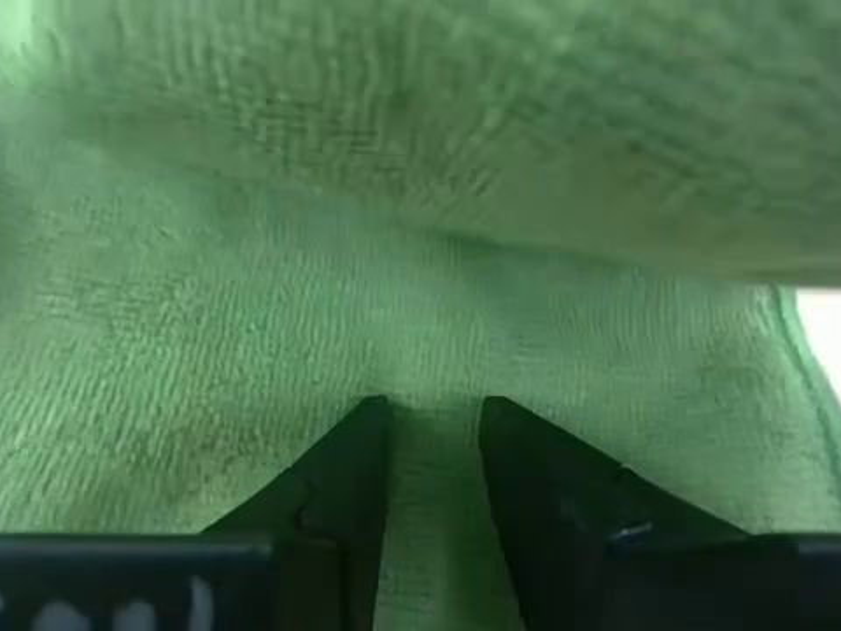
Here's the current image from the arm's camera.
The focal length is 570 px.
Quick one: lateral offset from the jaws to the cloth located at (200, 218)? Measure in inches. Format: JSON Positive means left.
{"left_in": 1.9}
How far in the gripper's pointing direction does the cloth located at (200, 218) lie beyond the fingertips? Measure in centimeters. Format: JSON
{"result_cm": 2.5}
